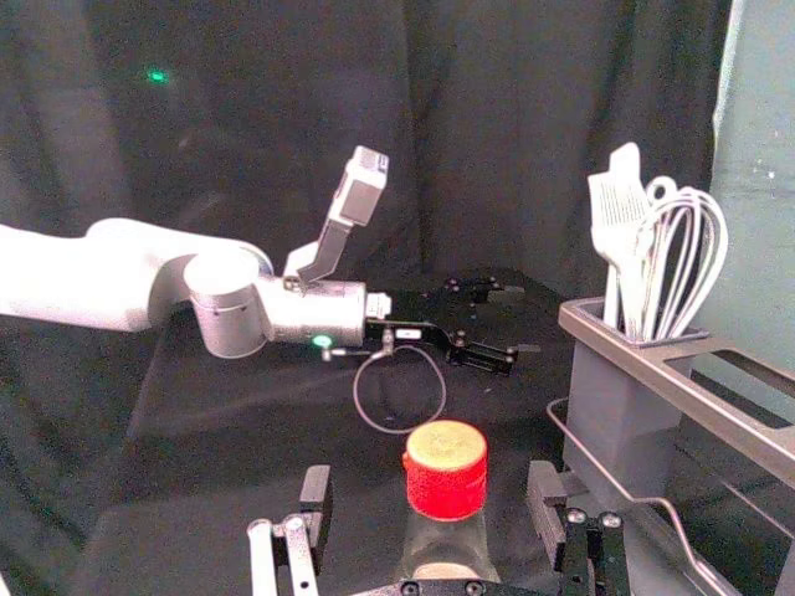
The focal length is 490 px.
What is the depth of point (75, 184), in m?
0.734
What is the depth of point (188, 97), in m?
0.704
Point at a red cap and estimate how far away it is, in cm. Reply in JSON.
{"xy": [445, 450], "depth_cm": 17.0}
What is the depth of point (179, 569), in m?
0.326
